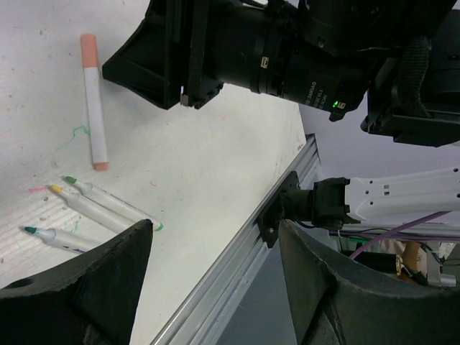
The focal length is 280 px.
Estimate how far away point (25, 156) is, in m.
0.210
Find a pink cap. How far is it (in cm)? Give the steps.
Pixel: (88, 39)
Endpoints: (87, 34), (90, 67)
Apparent size = √((90 − 87)² + (67 − 34)²) = 33 px
Real size ≈ 3.0 cm
Depth = focal length × real size ÷ apparent size = 280 × 3.0 ÷ 33 = 25.5 cm
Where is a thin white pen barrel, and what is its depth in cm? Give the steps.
Pixel: (91, 72)
Endpoints: (90, 67), (100, 161)
Apparent size = √((100 − 90)² + (161 − 67)²) = 95 px
Real size ≈ 8.7 cm
Depth = focal length × real size ÷ apparent size = 280 × 8.7 ÷ 95 = 25.6 cm
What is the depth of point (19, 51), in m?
0.210
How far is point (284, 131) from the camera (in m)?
0.628
